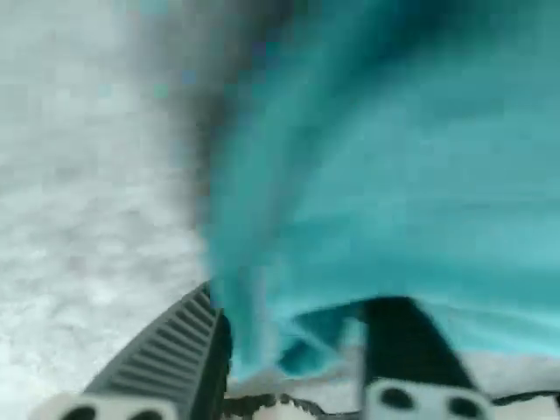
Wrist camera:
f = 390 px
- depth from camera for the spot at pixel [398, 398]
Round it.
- Somewhere near 8 cm.
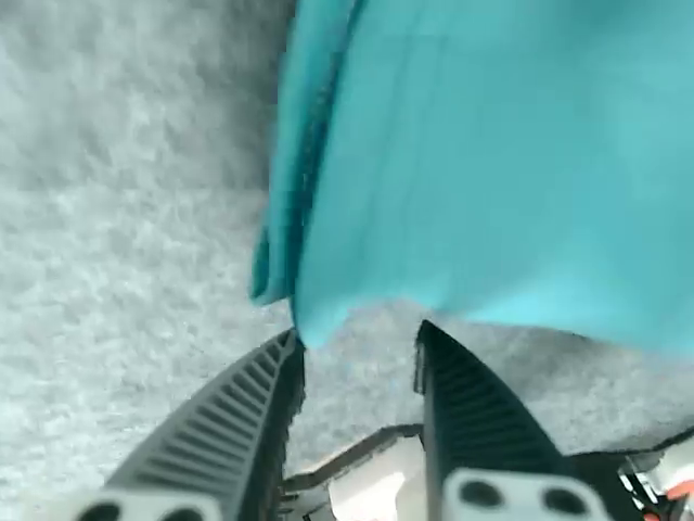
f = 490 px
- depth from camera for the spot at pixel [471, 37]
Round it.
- Somewhere near 10 cm.
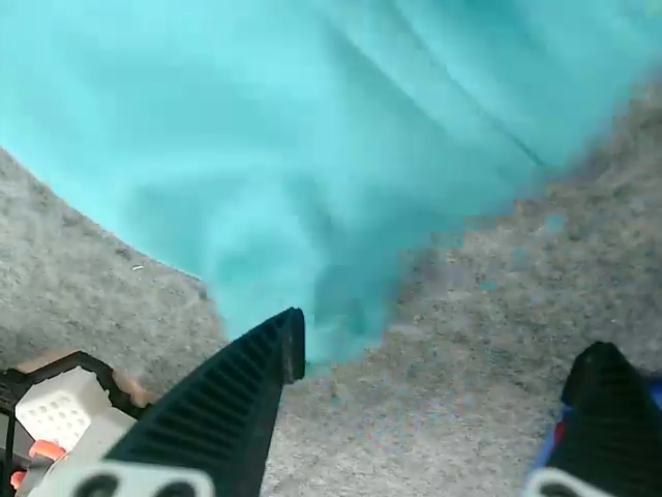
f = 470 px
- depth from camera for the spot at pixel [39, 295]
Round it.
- Somewhere near 21 cm.
